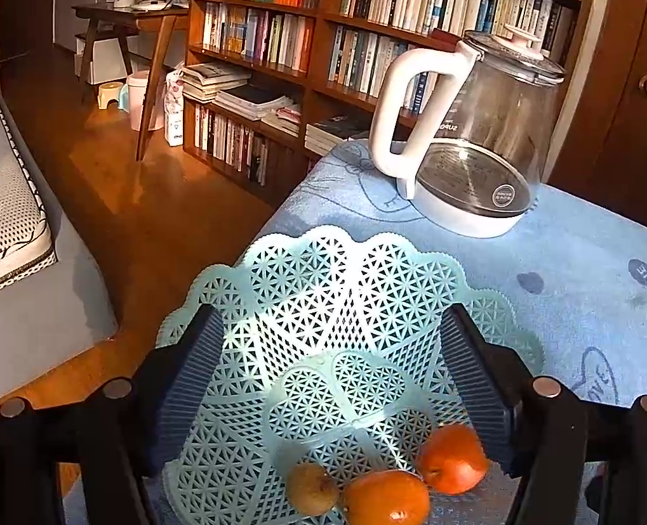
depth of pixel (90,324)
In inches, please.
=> 36.8
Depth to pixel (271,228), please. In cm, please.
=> 33.8
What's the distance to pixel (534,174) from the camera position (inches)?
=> 13.8
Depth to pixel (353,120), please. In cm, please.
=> 143.0
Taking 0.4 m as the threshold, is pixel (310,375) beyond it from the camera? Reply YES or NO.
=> NO
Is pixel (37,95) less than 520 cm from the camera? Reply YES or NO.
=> YES
